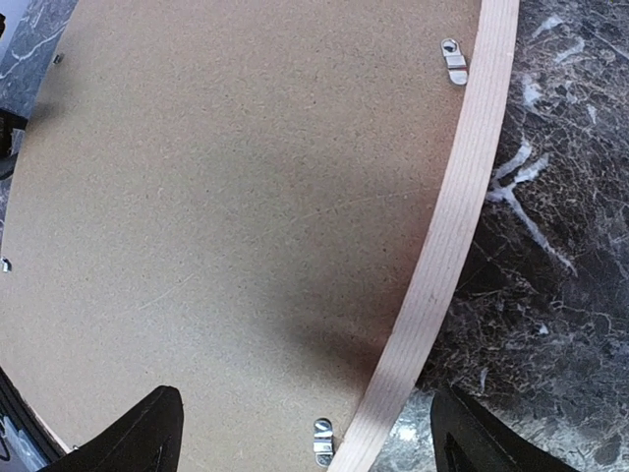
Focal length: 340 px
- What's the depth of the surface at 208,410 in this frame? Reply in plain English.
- Around 143 mm.
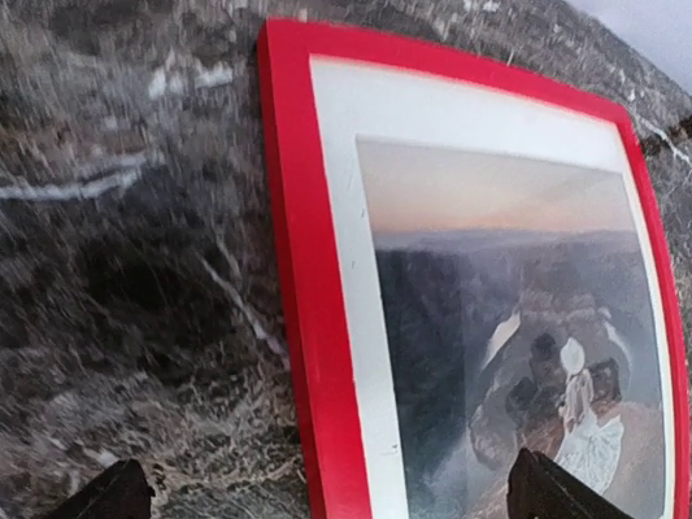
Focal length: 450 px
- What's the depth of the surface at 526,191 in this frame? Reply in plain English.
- Around 258 mm.
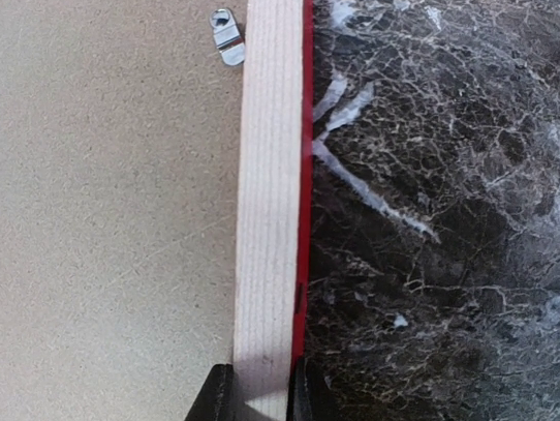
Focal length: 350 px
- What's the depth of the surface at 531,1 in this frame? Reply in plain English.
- Around 86 mm.
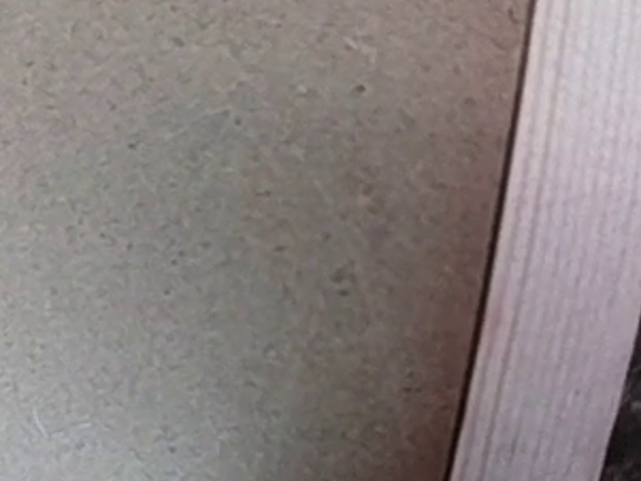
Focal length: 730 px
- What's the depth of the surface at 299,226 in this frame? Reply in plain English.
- Around 90 mm.
